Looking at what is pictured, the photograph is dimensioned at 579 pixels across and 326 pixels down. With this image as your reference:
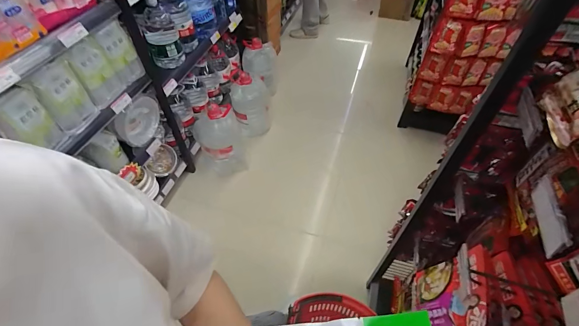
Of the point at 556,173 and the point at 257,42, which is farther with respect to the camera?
the point at 257,42

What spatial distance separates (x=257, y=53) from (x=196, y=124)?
0.76 metres

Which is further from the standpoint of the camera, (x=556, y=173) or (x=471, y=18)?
(x=471, y=18)

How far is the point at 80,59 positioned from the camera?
1.01 metres

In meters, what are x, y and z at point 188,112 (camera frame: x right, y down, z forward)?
(-0.647, -0.320, 1.892)

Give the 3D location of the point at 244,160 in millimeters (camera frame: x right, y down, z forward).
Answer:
(-287, -13, 1865)

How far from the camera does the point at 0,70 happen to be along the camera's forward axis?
0.79 m

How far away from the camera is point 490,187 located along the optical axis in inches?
33.31

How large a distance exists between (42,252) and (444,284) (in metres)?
0.76

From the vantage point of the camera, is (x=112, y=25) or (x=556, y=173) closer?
(x=556, y=173)

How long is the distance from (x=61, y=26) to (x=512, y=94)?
122.6cm

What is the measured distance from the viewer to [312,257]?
1732mm

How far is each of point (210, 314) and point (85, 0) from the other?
1.16 metres

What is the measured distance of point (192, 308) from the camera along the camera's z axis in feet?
1.15

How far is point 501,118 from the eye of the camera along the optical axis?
0.60 metres

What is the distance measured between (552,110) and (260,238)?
1.55m

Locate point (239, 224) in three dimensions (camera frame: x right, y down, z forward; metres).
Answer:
(-0.305, 0.377, 1.805)

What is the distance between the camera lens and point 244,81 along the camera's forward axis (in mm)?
1859

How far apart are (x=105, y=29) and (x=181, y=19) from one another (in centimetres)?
50.8

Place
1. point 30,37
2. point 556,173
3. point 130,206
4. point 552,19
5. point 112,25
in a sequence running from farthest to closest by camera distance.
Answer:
1. point 112,25
2. point 30,37
3. point 556,173
4. point 552,19
5. point 130,206

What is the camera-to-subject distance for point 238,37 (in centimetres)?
228.3

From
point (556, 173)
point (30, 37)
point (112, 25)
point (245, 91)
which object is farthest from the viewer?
point (245, 91)

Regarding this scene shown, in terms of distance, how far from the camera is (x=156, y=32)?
1524mm
